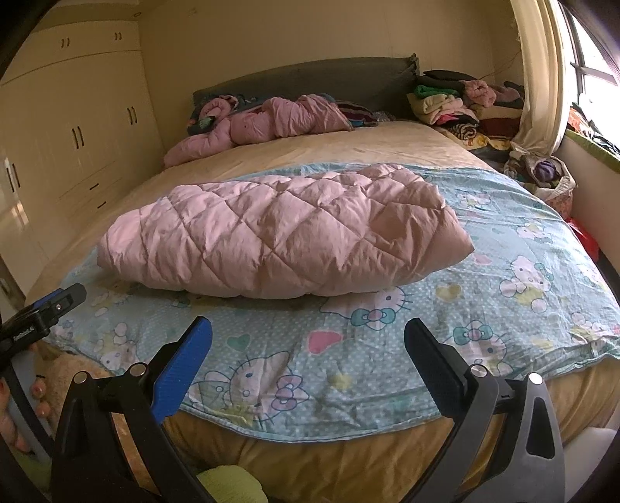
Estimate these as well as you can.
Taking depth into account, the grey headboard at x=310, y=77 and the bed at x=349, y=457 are 2327 mm apart.
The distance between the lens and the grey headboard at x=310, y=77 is 1691 mm.
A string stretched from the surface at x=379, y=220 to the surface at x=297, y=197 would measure 114 mm.
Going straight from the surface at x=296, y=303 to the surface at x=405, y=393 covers 169 mm.
